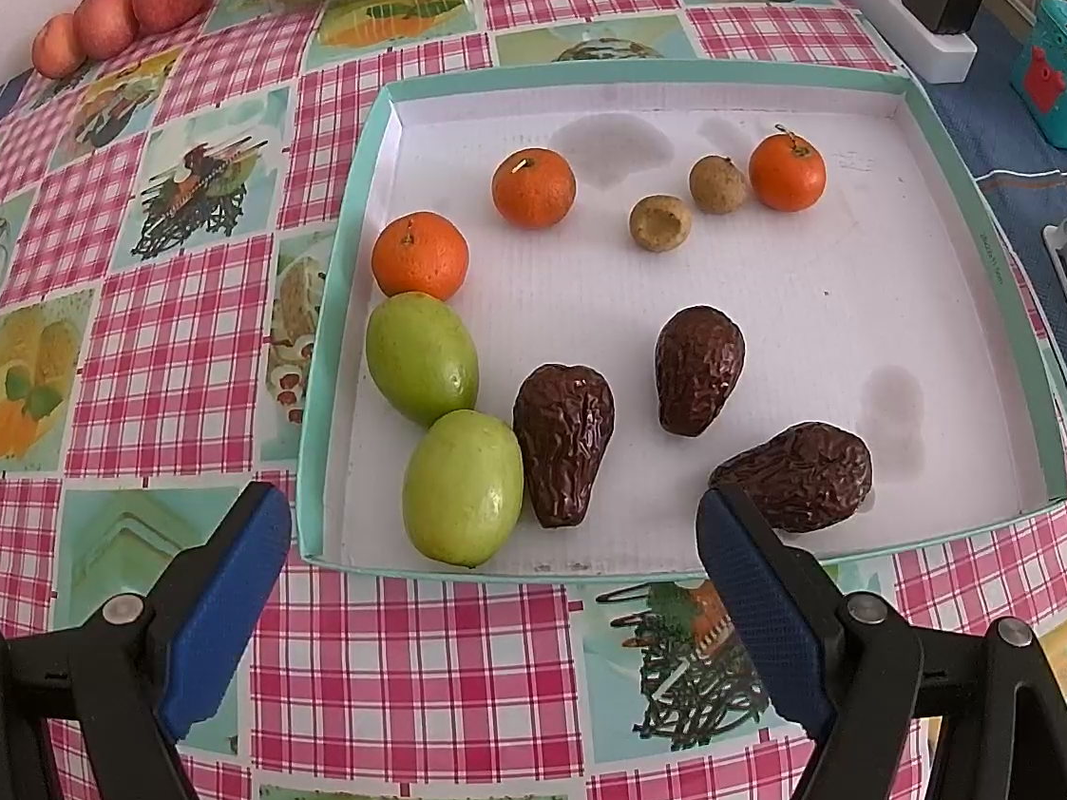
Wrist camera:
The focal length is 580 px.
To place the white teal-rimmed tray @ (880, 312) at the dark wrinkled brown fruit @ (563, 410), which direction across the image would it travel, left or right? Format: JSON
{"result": "left"}
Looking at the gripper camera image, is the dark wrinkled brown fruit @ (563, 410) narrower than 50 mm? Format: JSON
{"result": true}
